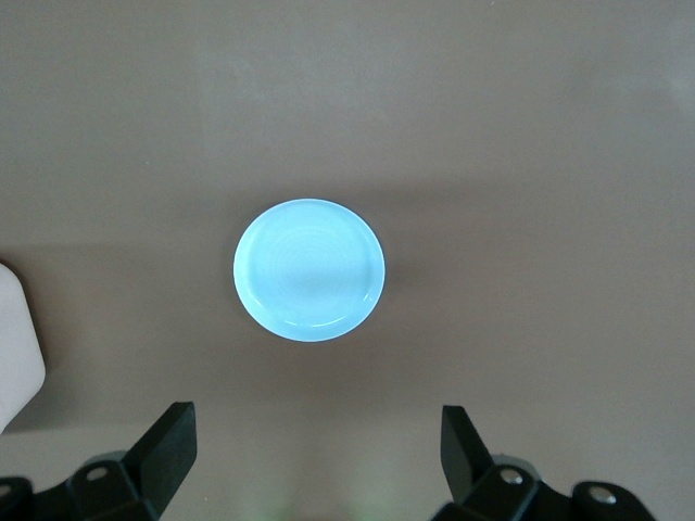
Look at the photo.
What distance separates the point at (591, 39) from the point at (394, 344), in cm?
Roughly 43.0 centimeters.
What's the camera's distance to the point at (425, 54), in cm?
I'd estimate 46.3 centimeters.
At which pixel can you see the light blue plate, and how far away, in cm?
(310, 269), 52.6 centimeters
